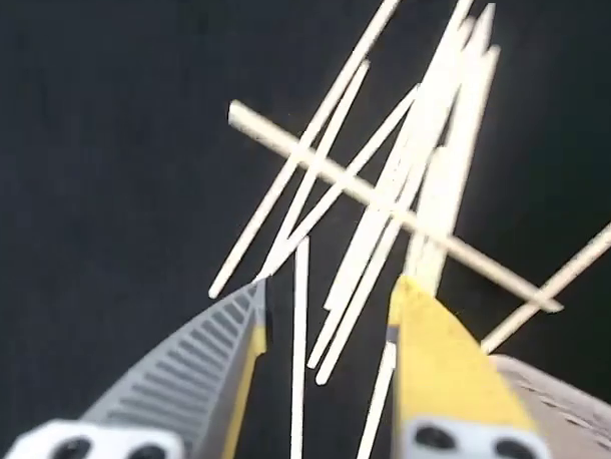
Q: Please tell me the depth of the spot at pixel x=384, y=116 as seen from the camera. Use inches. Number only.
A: 9.3
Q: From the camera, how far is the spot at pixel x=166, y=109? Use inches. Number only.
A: 8.9
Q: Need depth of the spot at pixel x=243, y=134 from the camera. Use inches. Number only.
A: 9.1
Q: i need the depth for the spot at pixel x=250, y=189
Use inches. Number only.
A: 9.1
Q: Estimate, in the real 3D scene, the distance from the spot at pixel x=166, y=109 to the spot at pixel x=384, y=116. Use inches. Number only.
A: 4.4
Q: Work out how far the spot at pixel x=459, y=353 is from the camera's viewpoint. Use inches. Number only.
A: 4.1
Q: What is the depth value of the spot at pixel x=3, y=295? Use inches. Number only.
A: 8.9
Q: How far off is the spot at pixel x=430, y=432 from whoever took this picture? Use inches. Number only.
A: 3.0
